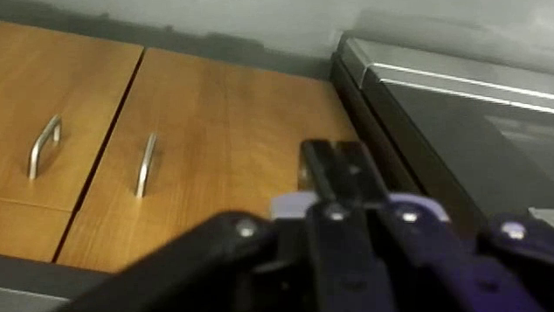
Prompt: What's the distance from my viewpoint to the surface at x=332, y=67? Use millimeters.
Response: ~1289 millimeters.

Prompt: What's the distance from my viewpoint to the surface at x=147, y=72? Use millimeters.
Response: ~987 millimeters.

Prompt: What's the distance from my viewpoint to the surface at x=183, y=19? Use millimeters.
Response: ~1253 millimeters.

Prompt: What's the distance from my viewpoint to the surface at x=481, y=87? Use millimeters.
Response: ~999 millimeters.

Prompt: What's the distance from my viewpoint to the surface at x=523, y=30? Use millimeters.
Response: ~1302 millimeters.

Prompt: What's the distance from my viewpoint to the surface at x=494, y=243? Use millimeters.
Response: ~123 millimeters.

